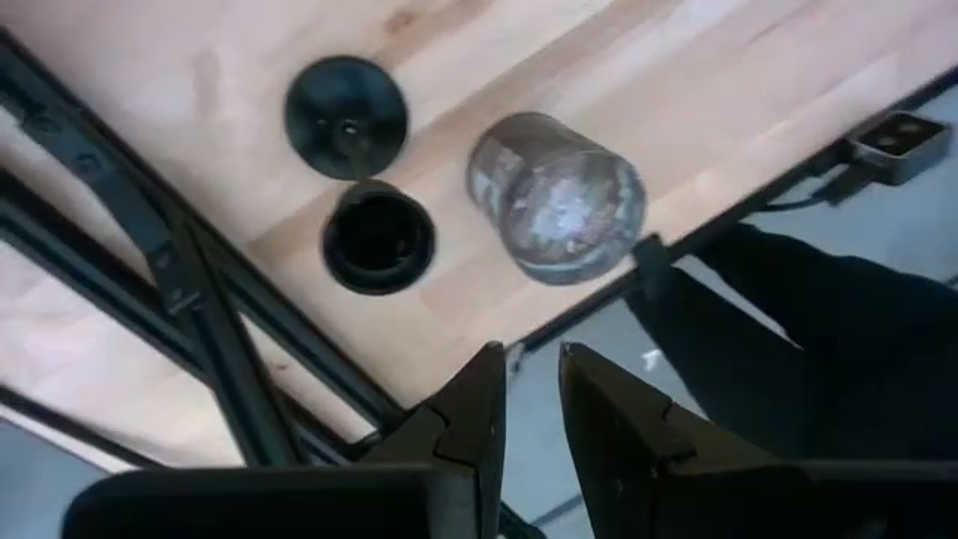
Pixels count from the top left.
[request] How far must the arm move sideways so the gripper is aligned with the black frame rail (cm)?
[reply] Probably 18.1 centimetres left.
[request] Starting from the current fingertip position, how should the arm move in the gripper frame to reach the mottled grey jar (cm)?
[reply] Move the gripper 2.7 centimetres right, 0.9 centimetres up and 14.7 centimetres forward.
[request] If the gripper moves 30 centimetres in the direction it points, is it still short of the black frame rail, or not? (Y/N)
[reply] N
